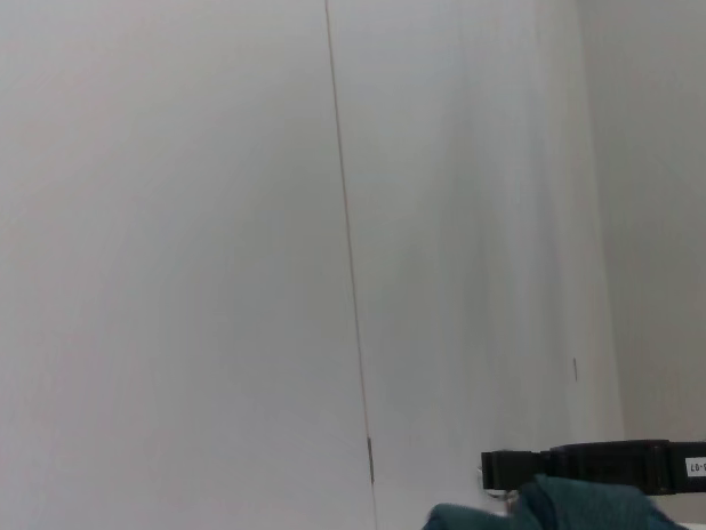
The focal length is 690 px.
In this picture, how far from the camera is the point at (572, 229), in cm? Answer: 143.2 centimeters.
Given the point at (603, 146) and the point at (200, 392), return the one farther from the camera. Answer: The point at (603, 146).
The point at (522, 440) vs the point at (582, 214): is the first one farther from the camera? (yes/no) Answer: No.
